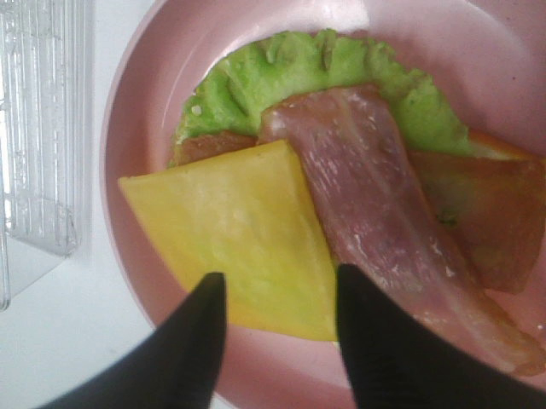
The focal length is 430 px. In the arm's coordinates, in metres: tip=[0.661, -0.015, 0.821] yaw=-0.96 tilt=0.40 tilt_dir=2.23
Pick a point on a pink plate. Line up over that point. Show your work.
Pink plate: pixel (482, 47)
Spot straight below the gripper: (313, 239)
Gap right in the image ≈ 0.045 m
Gap up in the image ≈ 0.065 m
Image right, in the arm's axes = (cos(yaw), sin(yaw)) = (cos(-0.96), sin(-0.96)) = (0.574, -0.819)
Image up, in the arm's axes = (-sin(yaw), cos(yaw)) = (0.819, 0.574)
Move = gap right × image right + gap up × image up = 0.045 × (0.574, -0.819) + 0.065 × (0.819, 0.574) = (0.079, 0.000) m
New position = tip + move = (0.661, -0.015) + (0.079, 0.000) = (0.740, -0.015) m
Length of the move = √(0.079² + 0.000²) = 0.079 m
Lined up to begin with (within 0.02 m)? 0.079 ≥ 0.02, so no
